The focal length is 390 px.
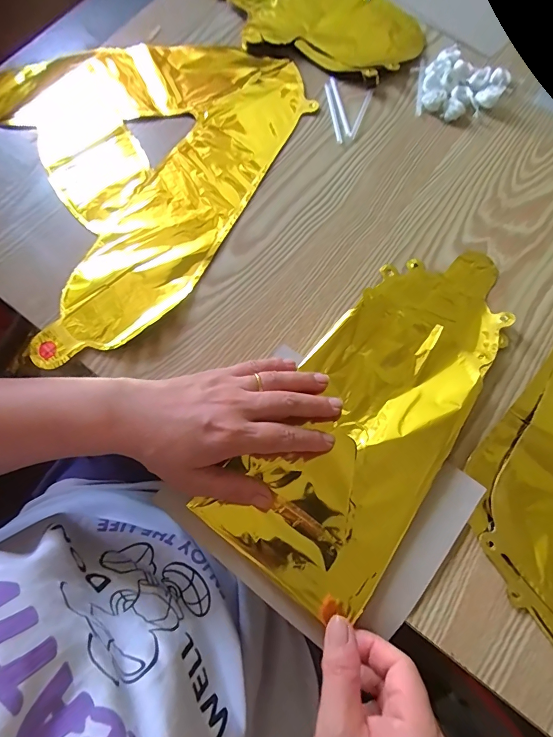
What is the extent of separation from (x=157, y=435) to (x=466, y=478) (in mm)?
230

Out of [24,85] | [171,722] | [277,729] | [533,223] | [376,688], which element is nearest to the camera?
[171,722]

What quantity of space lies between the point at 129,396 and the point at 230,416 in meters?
0.072

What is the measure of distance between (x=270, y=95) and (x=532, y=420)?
42.8cm

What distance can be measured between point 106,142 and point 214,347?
27.3cm

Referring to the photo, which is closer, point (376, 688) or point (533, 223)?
point (376, 688)

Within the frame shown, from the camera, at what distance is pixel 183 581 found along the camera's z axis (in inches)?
12.71

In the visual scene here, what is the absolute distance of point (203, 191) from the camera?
1.281 ft

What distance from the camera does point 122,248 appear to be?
368 mm

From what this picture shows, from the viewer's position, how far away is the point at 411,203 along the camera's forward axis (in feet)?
1.262

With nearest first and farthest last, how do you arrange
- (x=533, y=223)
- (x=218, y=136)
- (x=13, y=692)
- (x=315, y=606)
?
(x=13, y=692)
(x=315, y=606)
(x=533, y=223)
(x=218, y=136)

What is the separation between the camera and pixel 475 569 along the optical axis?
10.97 inches

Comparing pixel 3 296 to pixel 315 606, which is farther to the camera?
pixel 3 296

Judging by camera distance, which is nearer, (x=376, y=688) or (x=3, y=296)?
(x=376, y=688)

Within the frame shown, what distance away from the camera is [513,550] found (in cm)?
27.9

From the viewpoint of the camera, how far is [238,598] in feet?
1.131

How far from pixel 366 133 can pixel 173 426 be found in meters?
0.370

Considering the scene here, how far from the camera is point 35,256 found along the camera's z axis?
37.1 centimetres

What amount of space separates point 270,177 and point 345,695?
42.2cm

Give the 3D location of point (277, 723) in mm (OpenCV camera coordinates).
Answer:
(1, 299, 325)

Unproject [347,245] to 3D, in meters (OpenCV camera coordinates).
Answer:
(0.068, -0.118, 0.370)

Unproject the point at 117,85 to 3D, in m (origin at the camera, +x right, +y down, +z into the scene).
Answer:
(-0.187, -0.334, 0.456)

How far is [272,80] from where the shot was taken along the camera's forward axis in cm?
43.9
